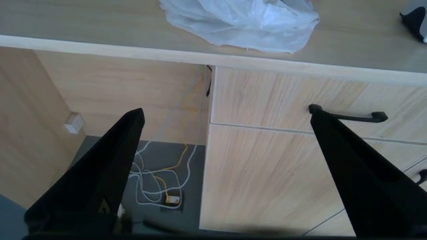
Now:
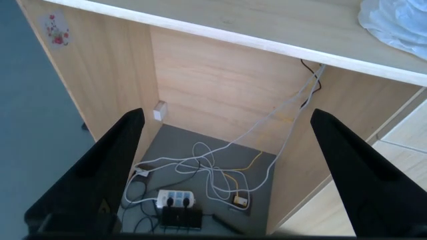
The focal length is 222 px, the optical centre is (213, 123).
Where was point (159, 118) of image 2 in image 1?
[75, 131]
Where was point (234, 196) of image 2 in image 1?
[165, 196]
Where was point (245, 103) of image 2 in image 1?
[156, 100]
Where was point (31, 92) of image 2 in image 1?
out of view
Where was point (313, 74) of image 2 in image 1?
hidden
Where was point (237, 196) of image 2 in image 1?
[168, 195]
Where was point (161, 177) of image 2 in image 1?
hidden
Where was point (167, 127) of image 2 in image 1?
[91, 138]
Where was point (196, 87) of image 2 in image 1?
[102, 92]
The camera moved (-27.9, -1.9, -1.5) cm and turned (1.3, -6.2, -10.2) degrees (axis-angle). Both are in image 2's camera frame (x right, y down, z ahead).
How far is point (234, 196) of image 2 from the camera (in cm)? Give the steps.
Same point in image 1: (165, 196)
Lens distortion: small
With the camera's turn undone = (165, 196) rotated by (-1.3, 6.2, 10.2) degrees = (177, 193)
Shift in x = 177 - 234 = -57 px
Pixels from centre = 177 - 213 = -36 px
Depth = (focal length * move right - pixels from centre * move ahead) / shift = (222 * (-27.9) - (-36) * (-1.5)) / (-57) = (-6193.8 - 54) / (-57) = -6247.8 / (-57) = 109.6 cm
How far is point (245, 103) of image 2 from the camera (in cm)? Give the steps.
Same point in image 1: (156, 100)
Lens distortion: small
With the camera's turn undone = (156, 100) rotated by (-1.3, 6.2, 10.2) degrees = (185, 98)
Shift in x = 185 - 245 = -60 px
Pixels from centre = 185 - 213 = -28 px
Depth = (focal length * move right - pixels from centre * move ahead) / shift = (222 * (-27.9) - (-28) * (-1.5)) / (-60) = (-6193.8 - 42) / (-60) = -6235.8 / (-60) = 103.9 cm
